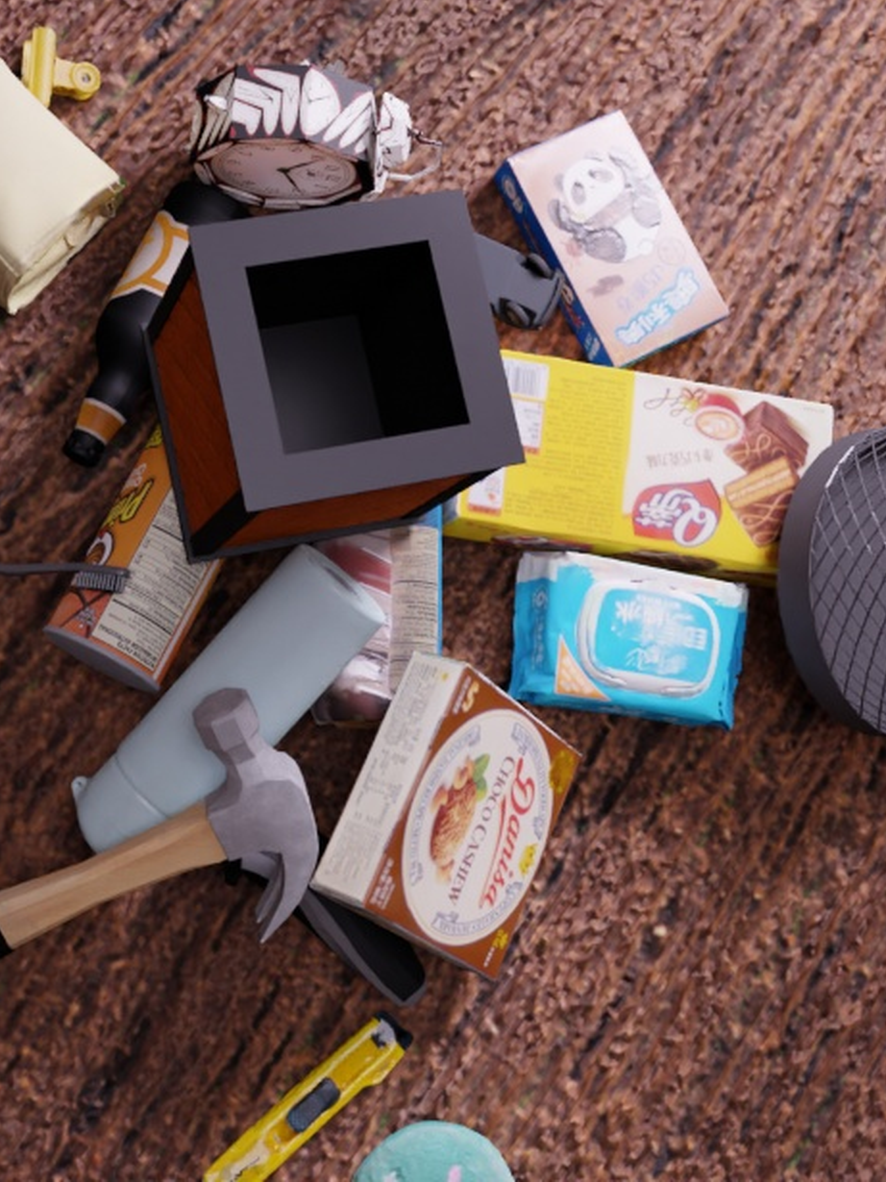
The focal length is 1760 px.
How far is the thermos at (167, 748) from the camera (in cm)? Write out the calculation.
Edge pixels: (350, 577), (92, 850)
Actual span parallel to the image plane ≈ 21.0 cm
Span in the image = √((350 - 92)² + (850 - 577)²) = 376 px
Distance from the camera = focal length × actual span / span in the image = 1760 × 21.0 / 376 = 98.3 cm
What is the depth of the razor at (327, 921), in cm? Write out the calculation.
Edge pixels: (236, 865), (418, 1000)
Actual span parallel to the image plane ≈ 13.0 cm
Span in the image = √((418 - 236)² + (1000 - 865)²) = 227 px
Distance from the camera = focal length × actual span / span in the image = 1760 × 13.0 / 227 = 100.8 cm
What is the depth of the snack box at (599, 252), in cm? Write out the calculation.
Edge pixels: (555, 136), (664, 349)
Actual span parallel to the image plane ≈ 15.2 cm
Span in the image = √((664 - 555)² + (349 - 136)²) = 239 px
Distance from the camera = focal length × actual span / span in the image = 1760 × 15.2 / 239 = 111.9 cm
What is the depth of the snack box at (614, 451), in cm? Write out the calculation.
Edge pixels: (449, 505), (775, 559)
Actual span parallel to the image plane ≈ 20.2 cm
Span in the image = √((775 - 449)² + (559 - 505)²) = 330 px
Distance from the camera = focal length × actual span / span in the image = 1760 × 20.2 / 330 = 107.7 cm
